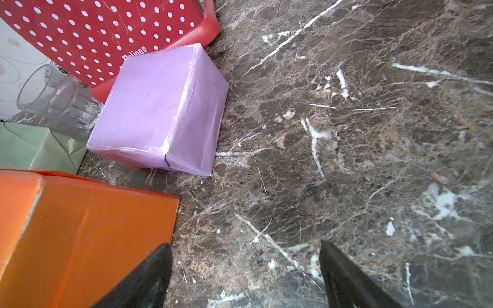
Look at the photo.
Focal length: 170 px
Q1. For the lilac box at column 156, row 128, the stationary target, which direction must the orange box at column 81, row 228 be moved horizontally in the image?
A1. right

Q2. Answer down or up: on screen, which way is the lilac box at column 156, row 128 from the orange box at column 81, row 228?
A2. up

